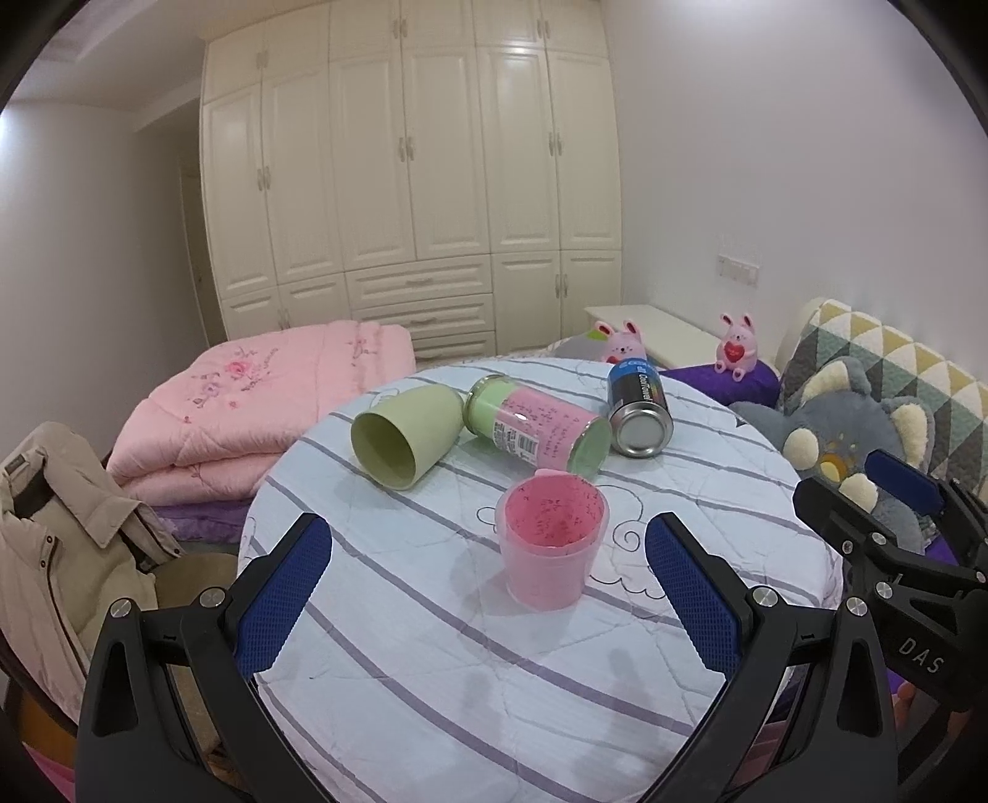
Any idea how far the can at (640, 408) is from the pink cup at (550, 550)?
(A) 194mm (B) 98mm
(A)
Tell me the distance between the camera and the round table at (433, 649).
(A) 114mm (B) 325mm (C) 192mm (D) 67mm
(C)
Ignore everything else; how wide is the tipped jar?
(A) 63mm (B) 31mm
(A)
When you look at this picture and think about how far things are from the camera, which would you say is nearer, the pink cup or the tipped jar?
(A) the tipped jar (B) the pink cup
(B)
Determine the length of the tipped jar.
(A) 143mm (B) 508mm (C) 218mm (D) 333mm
(A)
